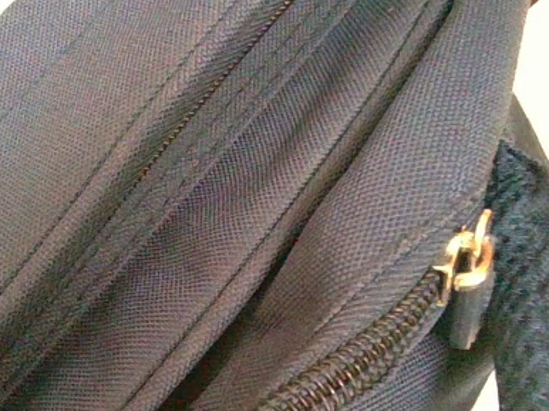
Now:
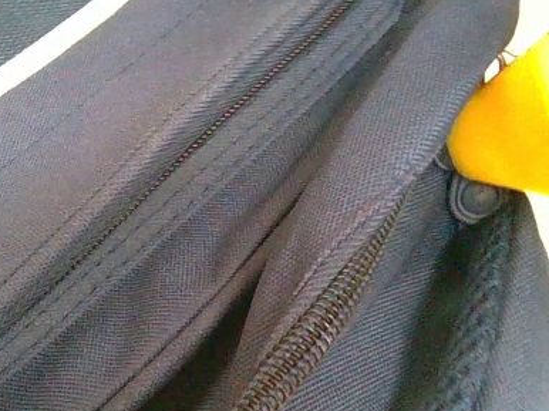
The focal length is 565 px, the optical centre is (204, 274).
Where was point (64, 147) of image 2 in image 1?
out of view
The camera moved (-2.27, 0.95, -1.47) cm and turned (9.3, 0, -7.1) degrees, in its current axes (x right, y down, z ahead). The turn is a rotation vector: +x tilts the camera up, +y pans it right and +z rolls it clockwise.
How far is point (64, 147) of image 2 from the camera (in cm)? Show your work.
In image 1: out of view, so can't triangulate
Estimated depth: about 13.7 cm
